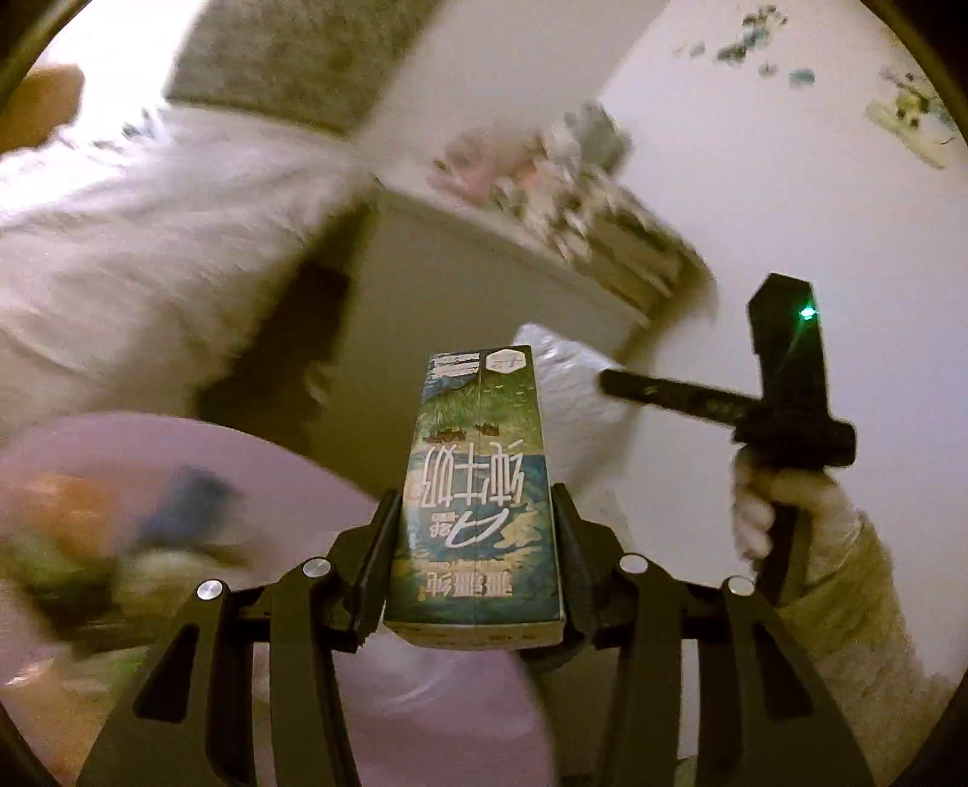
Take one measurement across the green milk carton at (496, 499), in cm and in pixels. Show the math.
Actual size: about 4.6 cm
Edges: (401, 510), (551, 494)
Size in pixels = sqrt((551 - 401)^2 + (510 - 494)^2) = 151 px
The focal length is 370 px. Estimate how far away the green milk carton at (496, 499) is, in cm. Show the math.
Distance = focal length * actual size / size in pixels = 370 * 4.6 / 151 = 11.3 cm
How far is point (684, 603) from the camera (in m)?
0.067
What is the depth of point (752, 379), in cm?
52.5
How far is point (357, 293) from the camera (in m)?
0.628
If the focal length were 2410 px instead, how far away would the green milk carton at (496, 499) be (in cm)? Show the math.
Distance = focal length * actual size / size in pixels = 2410 * 4.6 / 151 = 73.4 cm
